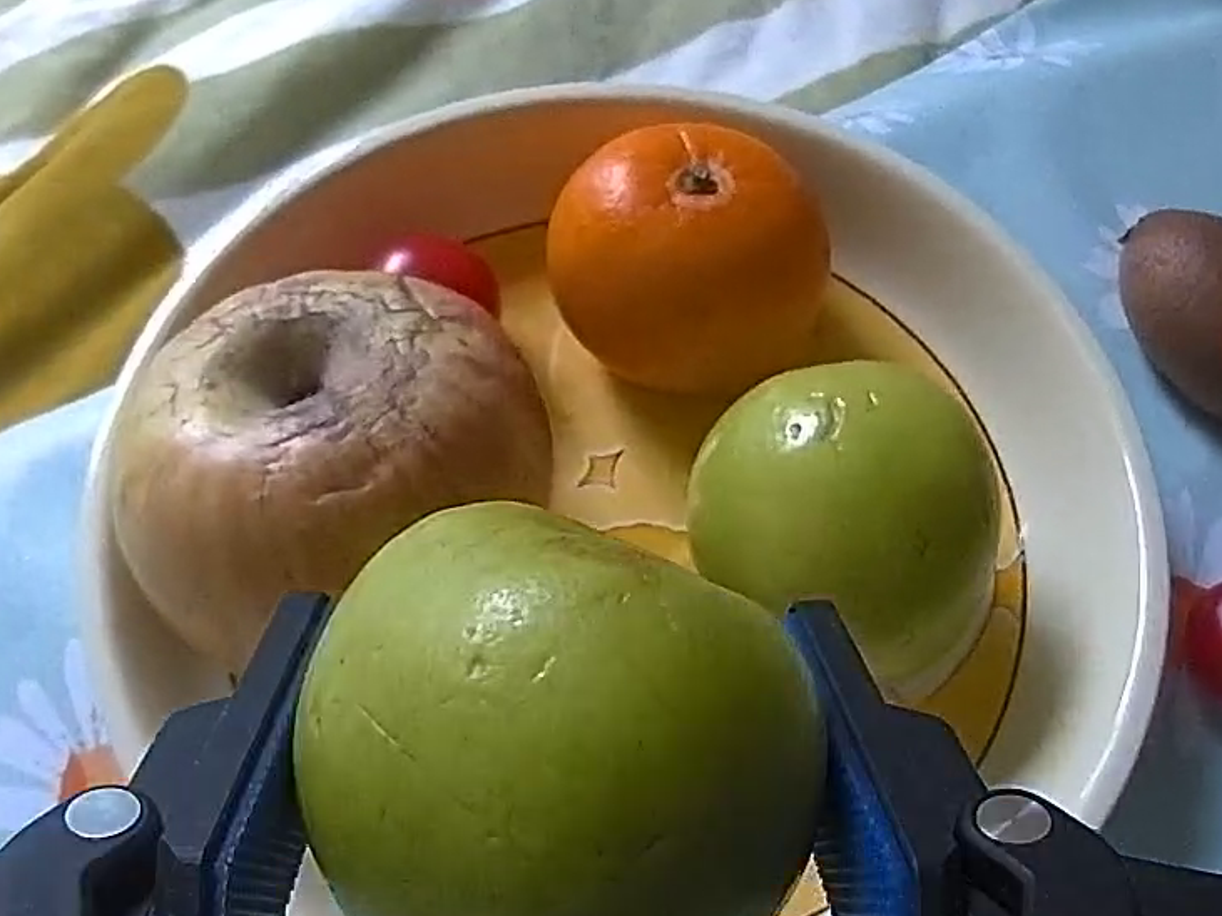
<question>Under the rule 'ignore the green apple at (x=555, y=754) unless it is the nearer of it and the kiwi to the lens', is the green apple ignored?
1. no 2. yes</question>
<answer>1</answer>
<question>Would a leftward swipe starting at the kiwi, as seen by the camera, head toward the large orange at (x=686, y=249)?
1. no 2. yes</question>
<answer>2</answer>
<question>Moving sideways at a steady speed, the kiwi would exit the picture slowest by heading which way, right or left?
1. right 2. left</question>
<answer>2</answer>
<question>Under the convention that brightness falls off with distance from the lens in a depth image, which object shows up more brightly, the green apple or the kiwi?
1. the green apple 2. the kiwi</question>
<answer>1</answer>
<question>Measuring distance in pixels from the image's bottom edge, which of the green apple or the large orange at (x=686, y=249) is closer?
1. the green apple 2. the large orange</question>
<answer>1</answer>
